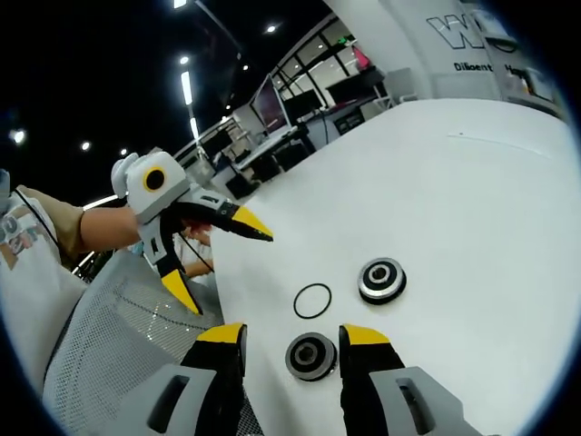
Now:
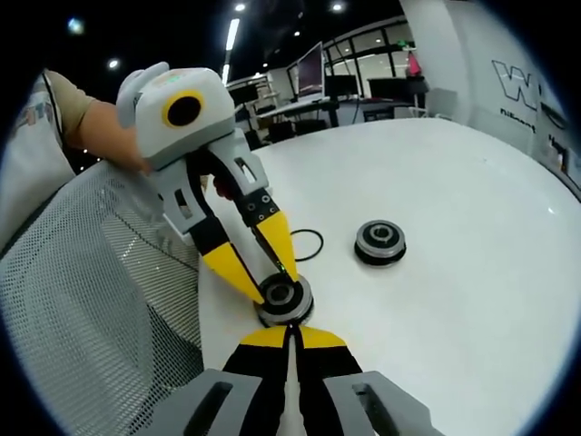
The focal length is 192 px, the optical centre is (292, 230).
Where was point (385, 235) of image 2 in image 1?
[383, 275]
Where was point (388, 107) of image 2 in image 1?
[355, 108]
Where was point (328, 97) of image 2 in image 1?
[295, 127]
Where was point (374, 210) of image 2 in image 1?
[370, 242]
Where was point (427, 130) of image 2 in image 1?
[394, 124]
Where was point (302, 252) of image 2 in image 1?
[314, 309]
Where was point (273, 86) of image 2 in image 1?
[243, 125]
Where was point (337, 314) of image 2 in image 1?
hidden
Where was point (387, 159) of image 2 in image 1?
[369, 175]
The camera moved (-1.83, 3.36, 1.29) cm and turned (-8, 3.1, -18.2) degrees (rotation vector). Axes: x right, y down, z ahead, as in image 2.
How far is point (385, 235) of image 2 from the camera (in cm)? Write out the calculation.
Match in image 1: (383, 275)
Lens distortion: too large to triangulate
Estimated depth: about 14.6 cm
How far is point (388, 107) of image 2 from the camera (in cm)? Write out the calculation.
Match in image 1: (355, 108)
Lens distortion: too large to triangulate
Estimated depth: about 150.7 cm
